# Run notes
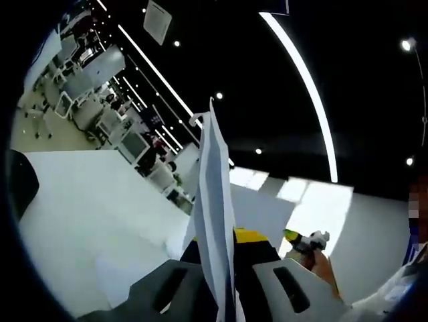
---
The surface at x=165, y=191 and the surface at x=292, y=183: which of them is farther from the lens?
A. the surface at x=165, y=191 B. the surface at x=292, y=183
B.
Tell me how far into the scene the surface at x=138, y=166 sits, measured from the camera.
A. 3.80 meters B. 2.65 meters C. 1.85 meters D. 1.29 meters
C.
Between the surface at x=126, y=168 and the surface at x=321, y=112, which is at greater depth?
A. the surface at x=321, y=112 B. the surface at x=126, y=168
A.
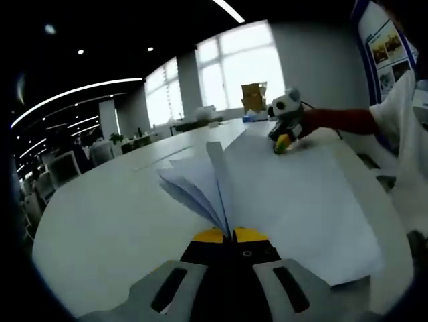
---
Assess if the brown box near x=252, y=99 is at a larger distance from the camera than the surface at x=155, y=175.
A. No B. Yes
B.
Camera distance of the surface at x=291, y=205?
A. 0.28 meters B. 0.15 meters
B.
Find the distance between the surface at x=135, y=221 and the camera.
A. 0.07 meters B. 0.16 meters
B.
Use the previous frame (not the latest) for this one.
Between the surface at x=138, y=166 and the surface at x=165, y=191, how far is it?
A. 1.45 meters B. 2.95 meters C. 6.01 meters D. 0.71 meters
D.
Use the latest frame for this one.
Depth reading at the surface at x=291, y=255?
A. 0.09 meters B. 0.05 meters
A.
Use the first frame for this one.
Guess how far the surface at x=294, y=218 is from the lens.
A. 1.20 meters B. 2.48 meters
B.
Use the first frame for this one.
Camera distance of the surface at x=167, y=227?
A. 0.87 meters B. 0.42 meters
B.
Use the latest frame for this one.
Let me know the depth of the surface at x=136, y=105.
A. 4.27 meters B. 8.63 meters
A.
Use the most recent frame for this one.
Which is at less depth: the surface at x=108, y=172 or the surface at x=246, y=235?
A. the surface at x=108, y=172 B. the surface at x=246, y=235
B.
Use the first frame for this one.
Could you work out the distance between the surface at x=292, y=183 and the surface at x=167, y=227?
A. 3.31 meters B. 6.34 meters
A.
